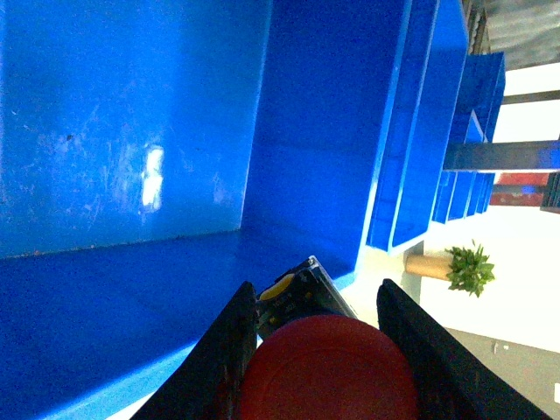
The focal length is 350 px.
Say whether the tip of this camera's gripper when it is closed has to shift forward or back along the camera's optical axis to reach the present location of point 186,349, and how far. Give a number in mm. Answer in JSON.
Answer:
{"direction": "forward", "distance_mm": 88}

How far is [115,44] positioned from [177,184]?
13.7 centimetres

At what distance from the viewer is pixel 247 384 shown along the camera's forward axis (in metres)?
0.071

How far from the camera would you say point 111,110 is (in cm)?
29.4

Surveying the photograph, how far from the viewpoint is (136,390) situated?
0.164 m

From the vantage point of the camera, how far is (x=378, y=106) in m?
0.356

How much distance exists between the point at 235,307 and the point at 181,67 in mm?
321

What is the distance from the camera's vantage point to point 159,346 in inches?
7.29

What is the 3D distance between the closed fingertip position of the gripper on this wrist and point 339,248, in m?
0.289

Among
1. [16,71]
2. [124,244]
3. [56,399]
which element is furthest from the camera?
[124,244]

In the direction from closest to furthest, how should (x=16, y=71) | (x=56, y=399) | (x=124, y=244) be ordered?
(x=56, y=399) → (x=16, y=71) → (x=124, y=244)

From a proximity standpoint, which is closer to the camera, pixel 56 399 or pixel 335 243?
pixel 56 399

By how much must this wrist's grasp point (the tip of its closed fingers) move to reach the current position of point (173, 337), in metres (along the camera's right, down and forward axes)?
(-0.069, 0.048, 0.095)

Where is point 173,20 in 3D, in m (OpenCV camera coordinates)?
(-0.100, -0.184, 0.327)

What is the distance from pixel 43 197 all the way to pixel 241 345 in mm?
251

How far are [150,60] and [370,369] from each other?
0.328 meters

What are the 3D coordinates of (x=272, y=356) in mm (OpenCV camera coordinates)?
(-1, 29, 72)

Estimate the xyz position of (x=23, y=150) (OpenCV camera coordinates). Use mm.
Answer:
(-183, -47, 247)

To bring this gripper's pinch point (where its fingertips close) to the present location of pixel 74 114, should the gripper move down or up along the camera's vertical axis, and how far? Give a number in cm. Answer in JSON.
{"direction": "up", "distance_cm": 10.0}

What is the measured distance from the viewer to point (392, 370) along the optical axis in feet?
0.228

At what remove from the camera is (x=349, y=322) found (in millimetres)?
74

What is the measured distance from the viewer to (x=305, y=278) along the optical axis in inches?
4.03

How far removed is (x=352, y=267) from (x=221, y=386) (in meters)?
0.320

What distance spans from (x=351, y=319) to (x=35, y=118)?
27.5 cm

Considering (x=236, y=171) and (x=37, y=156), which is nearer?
(x=37, y=156)

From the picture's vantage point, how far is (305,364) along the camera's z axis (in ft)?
0.230
